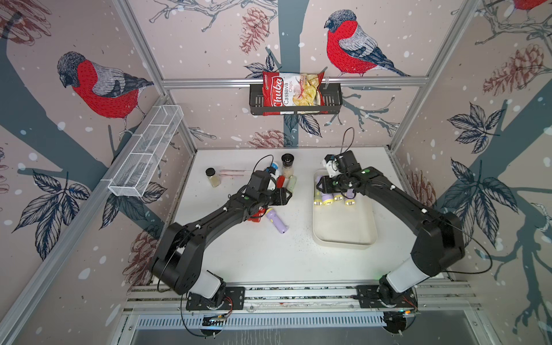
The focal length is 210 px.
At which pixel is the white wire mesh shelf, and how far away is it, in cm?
(131, 177), 71.2 cm
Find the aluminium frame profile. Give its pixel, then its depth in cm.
(165, 80), 94.1 cm
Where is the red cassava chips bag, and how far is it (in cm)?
(279, 89), 88.6 cm
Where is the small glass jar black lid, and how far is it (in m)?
(215, 180), 1.025 m
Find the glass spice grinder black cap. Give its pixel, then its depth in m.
(287, 159), 1.024 m
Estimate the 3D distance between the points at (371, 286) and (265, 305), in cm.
39.2
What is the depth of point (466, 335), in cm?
69.1
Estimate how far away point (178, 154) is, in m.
1.138
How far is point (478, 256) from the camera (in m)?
0.730
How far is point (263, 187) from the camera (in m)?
0.697
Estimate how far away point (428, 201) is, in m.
0.974
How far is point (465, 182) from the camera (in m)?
0.767
